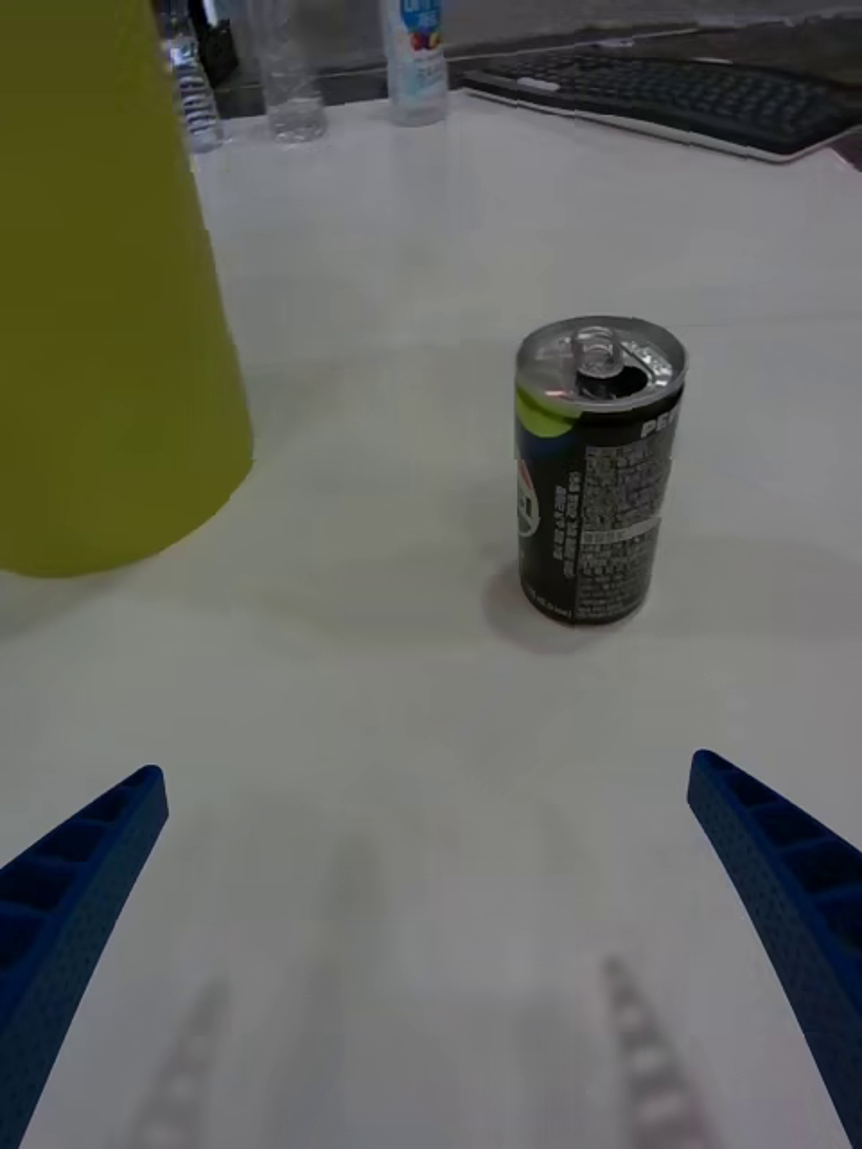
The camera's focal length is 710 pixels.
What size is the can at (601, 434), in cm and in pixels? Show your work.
Real size: about 10.8 cm
Opposite edges: (601, 316), (601, 622)
Size in pixels = 622 - 316 = 306 px
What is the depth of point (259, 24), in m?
0.687
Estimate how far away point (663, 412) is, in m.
0.205
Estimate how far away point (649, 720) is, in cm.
24.4
